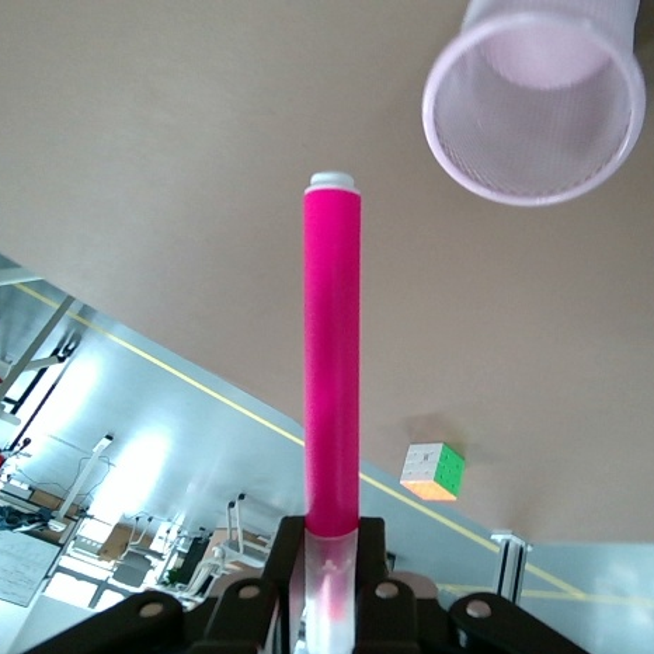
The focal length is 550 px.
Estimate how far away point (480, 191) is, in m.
0.260
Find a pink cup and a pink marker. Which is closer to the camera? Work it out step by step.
Pink cup: at (536, 105), depth: about 28.5 cm
Pink marker: at (331, 366), depth: about 13.9 cm
Comparison: 13.9 < 28.5
Answer: pink marker
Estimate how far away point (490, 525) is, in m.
1.012
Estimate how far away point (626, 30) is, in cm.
19.9
